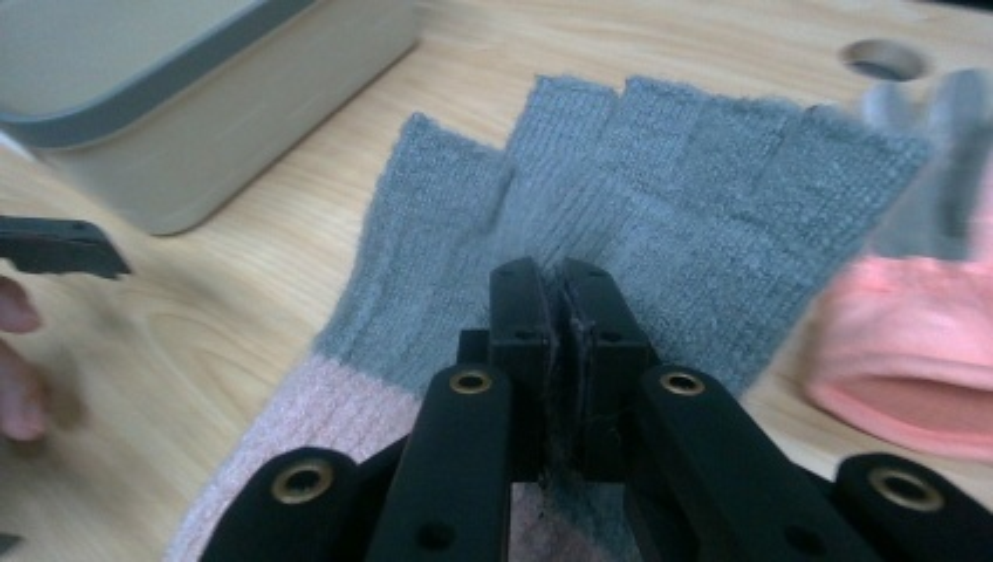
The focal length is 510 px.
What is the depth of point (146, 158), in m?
0.252
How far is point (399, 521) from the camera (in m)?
0.048
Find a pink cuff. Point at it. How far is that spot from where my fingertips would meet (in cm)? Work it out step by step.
Where the fingertips would meet: pixel (535, 310), depth ~ 11.2 cm
Pink cuff: pixel (900, 375), depth ~ 17.4 cm
Ahead = object depth - fingertip depth = 17.4 - 11.2 = 6.2 cm
Right of the fingertips ~ 13.1 cm
Down from the fingertips ~ 2.6 cm
Distance = sqrt(ahead**2 + right**2 + down**2) = sqrt(6.2**2 + 13.1**2 + 2.6**2) = 14.7 cm
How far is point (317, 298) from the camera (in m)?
0.260
